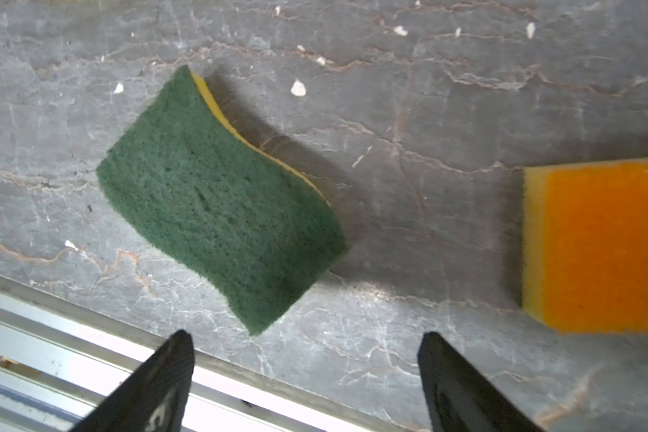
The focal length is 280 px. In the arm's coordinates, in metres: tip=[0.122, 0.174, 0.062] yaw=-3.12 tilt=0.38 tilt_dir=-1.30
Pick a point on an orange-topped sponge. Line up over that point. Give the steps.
Orange-topped sponge: at (621, 222)
Going straight down, the gripper lands at: (322, 274)
Gap right in the image ≈ 0.129 m
Gap up in the image ≈ 0.035 m
Image right, in the arm's axes = (cos(yaw), sin(yaw)) = (cos(-3.12), sin(-3.12)) = (-1.000, -0.022)
Image up, in the arm's axes = (-sin(yaw), cos(yaw)) = (0.022, -1.000)
Move = gap right * image right + gap up * image up = 0.129 * (-1.000, -0.022) + 0.035 * (0.022, -1.000) = (-0.128, -0.038) m
Target = tip + move = (0.122, 0.174) + (-0.128, -0.038) = (-0.006, 0.136) m
Length of the move = sqrt((-0.128)^2 + (-0.038)^2) = 0.134 m
Lined up already (within 0.02 m)? 0.134 >= 0.02, so no
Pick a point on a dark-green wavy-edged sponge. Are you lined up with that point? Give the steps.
Dark-green wavy-edged sponge: at (216, 202)
Going straight down, the gripper lands at: (322, 274)
Gap right in the image ≈ -0.048 m
Gap up in the image ≈ 0.040 m
Image right, in the arm's axes = (cos(yaw), sin(yaw)) = (cos(-3.12), sin(-3.12)) = (-1.000, -0.022)
Image up, in the arm's axes = (-sin(yaw), cos(yaw)) = (0.022, -1.000)
Move = gap right * image right + gap up * image up = -0.048 * (-1.000, -0.022) + 0.040 * (0.022, -1.000) = (0.049, -0.039) m
Target = tip + move = (0.122, 0.174) + (0.049, -0.039) = (0.171, 0.135) m
Length of the move = sqrt(0.049^2 + (-0.039)^2) = 0.063 m
Lined up (within 0.02 m)? 0.063 >= 0.02, so no
